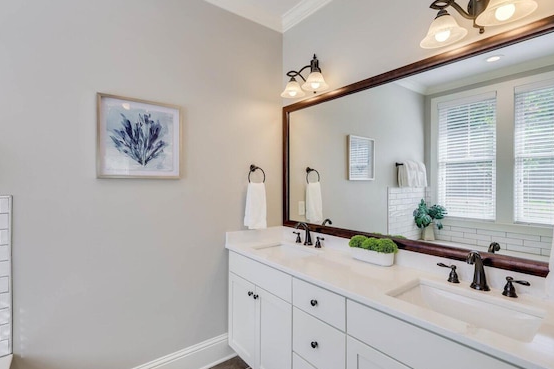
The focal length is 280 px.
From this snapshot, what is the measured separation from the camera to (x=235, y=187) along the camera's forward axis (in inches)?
84.6

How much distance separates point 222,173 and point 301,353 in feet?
4.17

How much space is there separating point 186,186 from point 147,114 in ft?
1.71

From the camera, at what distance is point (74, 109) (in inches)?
59.6

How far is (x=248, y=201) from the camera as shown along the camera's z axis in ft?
7.04

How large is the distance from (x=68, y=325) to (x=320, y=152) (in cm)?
191

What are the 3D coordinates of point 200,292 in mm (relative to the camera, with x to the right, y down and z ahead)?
(-551, 776, 1975)

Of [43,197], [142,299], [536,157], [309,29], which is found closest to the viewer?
[536,157]

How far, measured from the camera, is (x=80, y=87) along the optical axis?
1534 millimetres

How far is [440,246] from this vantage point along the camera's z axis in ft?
4.81

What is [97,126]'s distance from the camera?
1566 millimetres

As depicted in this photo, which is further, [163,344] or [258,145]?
[258,145]

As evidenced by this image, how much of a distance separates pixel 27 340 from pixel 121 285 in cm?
47

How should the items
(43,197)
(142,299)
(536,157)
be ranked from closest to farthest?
(536,157) → (43,197) → (142,299)

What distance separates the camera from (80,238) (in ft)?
5.03

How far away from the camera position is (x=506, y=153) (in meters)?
1.28

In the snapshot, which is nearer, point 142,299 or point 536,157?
point 536,157

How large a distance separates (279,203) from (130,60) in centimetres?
149

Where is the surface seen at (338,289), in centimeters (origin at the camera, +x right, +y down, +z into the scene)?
(27, 47, 125)

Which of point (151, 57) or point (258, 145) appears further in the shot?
point (258, 145)

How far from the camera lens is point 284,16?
2338mm

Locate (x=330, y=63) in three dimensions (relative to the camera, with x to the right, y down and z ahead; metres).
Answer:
(0.38, -0.87, 2.05)

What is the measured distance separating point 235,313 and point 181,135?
1.32 meters
